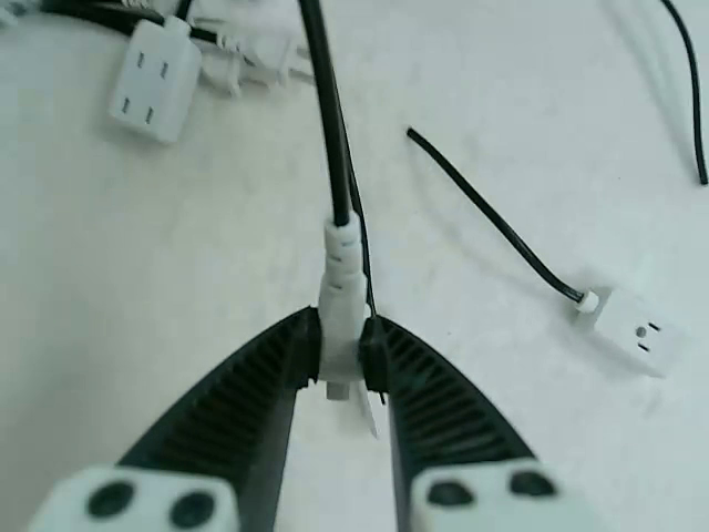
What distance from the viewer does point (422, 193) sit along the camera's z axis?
266mm

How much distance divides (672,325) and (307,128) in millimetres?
213

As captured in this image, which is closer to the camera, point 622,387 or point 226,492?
point 226,492

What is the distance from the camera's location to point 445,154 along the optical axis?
0.882ft

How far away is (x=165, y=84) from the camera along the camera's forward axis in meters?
0.243

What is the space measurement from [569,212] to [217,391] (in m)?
0.231

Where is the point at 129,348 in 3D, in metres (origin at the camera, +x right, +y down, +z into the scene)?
(-0.116, 0.041, 0.248)

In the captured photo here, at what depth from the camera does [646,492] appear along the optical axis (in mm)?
267

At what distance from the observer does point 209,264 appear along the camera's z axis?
0.254m

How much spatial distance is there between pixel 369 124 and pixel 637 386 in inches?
7.94

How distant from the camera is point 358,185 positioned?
263 mm

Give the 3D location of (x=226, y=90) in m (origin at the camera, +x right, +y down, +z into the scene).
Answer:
(-0.072, -0.091, 0.260)

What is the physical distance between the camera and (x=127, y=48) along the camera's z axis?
253 millimetres

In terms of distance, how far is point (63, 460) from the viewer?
0.242m

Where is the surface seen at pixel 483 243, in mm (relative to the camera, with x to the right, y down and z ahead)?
(64, -12, 268)

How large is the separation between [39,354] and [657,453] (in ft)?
1.056

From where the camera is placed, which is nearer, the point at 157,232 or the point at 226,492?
the point at 226,492

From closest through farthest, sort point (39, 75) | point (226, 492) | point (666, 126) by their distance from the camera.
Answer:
point (226, 492) → point (39, 75) → point (666, 126)

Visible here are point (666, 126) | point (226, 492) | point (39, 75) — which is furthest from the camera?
point (666, 126)

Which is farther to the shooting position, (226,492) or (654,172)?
(654,172)

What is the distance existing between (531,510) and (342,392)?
70mm

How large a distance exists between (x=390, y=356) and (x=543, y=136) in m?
0.206

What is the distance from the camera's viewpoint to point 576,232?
0.274 meters
